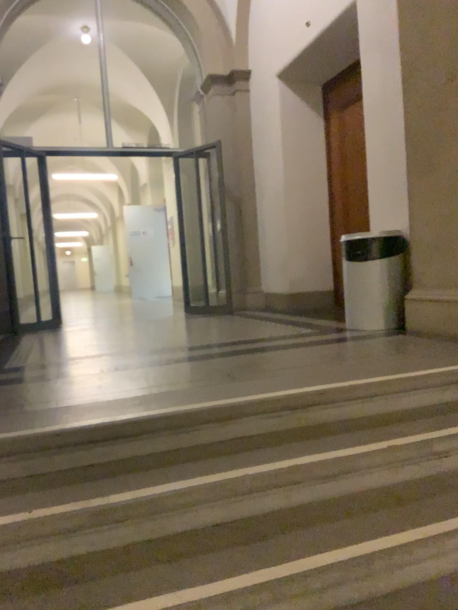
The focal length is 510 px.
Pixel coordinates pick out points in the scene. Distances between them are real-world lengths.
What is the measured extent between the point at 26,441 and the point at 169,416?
19.5 inches

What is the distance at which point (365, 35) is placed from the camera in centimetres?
415

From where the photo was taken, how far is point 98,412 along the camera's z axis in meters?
1.93

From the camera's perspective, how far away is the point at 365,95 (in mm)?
4145

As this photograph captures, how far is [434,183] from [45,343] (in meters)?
3.00

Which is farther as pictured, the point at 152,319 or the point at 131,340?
the point at 152,319

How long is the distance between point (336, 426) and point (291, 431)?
0.64 feet

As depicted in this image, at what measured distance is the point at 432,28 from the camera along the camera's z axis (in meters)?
2.96

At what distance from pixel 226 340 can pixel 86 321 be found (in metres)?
2.00

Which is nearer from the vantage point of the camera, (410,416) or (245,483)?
(245,483)

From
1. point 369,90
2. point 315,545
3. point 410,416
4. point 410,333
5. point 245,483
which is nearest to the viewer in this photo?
point 315,545

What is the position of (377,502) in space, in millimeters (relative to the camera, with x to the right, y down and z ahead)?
(501, 689, 1722)

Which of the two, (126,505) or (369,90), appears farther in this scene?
(369,90)

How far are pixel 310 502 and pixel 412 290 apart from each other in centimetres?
199

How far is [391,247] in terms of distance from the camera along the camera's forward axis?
12.1 ft

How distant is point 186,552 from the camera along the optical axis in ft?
4.90

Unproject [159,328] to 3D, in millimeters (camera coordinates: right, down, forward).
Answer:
(-578, 259, 4336)

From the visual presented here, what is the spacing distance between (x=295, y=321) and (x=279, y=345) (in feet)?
3.61

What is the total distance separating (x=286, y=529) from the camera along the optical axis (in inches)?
62.5

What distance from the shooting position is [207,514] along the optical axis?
64.4 inches

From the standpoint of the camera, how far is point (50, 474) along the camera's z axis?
5.65 feet

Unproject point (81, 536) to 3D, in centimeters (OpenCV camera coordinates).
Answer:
(-44, 71, 152)

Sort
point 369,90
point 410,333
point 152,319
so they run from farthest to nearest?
point 152,319, point 369,90, point 410,333
